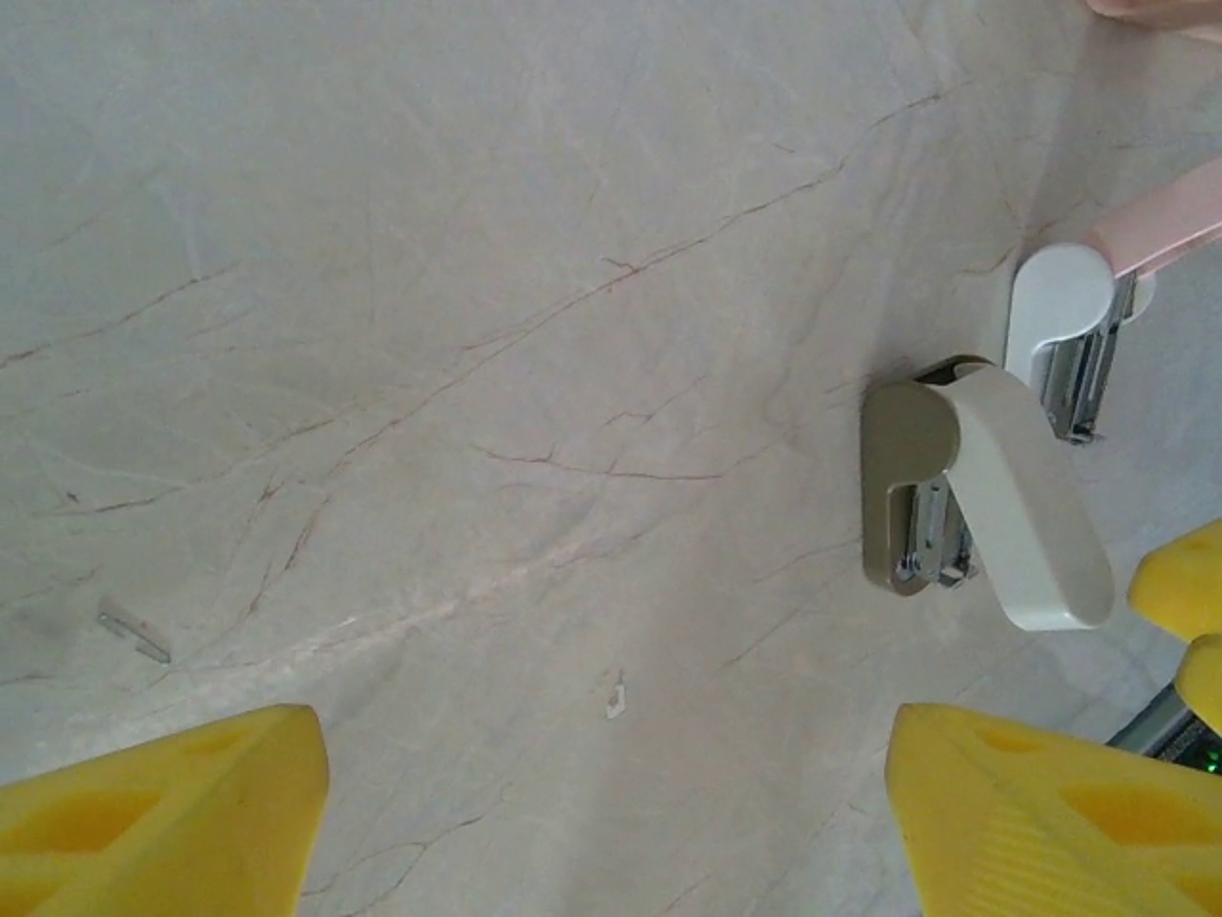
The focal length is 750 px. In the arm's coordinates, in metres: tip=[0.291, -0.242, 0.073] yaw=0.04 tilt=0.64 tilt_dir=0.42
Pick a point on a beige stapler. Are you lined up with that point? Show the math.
Beige stapler: pixel (978, 501)
Going straight down, the gripper lands at: (436, 600)
Gap right in the image ≈ 0.117 m
Gap up in the image ≈ 0.006 m
Image right, in the arm's axes = (cos(yaw), sin(yaw)) = (cos(0.04), sin(0.04)) = (0.999, 0.040)
Image up, in the arm's axes = (-sin(yaw), cos(yaw)) = (-0.040, 0.999)
Move = gap right · image right + gap up · image up = 0.117 · (0.999, 0.040) + 0.006 · (-0.040, 0.999) = (0.117, 0.011) m
New position = tip + move = (0.291, -0.242) + (0.117, 0.011) = (0.408, -0.231) m
Distance to move = √(0.117² + 0.011²) = 0.118 m
Lined up (within 0.02 m)? 0.118 ≥ 0.02, so no
